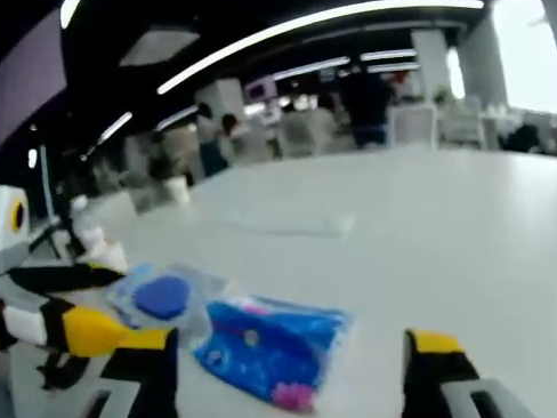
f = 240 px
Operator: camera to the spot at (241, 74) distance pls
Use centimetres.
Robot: The depth is 416.9cm.
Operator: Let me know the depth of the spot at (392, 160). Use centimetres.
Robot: Depth: 69.5cm.
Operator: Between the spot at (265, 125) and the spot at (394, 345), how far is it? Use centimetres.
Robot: I'd say 357.1cm.
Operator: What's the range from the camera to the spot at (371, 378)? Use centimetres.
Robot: Somewhere near 14.6cm.
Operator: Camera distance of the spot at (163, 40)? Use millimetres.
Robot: Roughly 2375mm from the viewpoint.
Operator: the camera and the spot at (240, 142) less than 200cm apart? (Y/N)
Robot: N
